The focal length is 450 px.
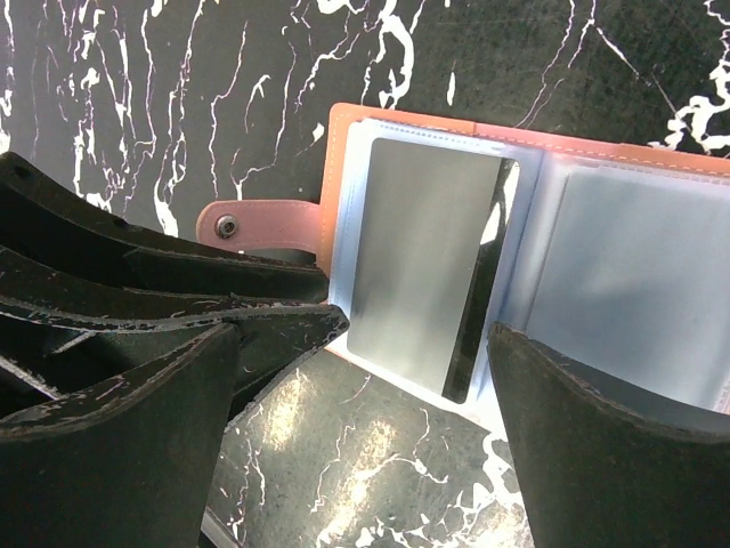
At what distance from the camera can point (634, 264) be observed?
0.124 meters

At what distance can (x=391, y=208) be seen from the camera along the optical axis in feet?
0.517

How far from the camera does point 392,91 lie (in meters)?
0.162

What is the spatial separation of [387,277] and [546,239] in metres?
0.057

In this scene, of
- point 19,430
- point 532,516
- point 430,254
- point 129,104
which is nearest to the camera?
point 19,430

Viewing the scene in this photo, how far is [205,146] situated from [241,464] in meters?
0.181

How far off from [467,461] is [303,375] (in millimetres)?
86

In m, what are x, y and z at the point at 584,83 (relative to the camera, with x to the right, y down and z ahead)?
(0.063, -0.057, 0.129)

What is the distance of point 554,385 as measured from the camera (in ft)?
0.317

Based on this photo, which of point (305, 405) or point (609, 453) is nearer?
point (609, 453)

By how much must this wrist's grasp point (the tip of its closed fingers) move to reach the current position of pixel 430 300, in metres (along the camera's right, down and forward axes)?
(0.023, -0.012, 0.007)

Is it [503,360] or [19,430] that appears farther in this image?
[503,360]

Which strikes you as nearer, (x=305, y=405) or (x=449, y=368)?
(x=449, y=368)

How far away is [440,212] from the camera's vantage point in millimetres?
147

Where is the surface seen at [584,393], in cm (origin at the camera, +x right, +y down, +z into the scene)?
(4.2, 2.2, 8.6)

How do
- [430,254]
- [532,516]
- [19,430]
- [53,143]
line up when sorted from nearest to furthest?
[19,430] → [532,516] → [430,254] → [53,143]

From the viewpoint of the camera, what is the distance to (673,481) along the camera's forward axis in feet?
0.197

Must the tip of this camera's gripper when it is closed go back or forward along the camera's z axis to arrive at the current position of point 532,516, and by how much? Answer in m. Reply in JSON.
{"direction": "back", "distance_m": 0.038}

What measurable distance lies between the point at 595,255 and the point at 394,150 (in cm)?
7.3

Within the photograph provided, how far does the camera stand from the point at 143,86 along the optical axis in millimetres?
243

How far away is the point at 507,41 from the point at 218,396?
0.138 m

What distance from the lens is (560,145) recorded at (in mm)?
135

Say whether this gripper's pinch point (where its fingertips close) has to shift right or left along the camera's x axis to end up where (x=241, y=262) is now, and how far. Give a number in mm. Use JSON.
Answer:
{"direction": "left", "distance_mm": 47}

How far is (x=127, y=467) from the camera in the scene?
0.261 ft

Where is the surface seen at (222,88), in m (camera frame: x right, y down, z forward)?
(-0.069, -0.090, 0.209)

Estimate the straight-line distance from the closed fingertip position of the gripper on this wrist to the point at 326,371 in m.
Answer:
0.067

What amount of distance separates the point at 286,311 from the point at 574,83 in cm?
11.5
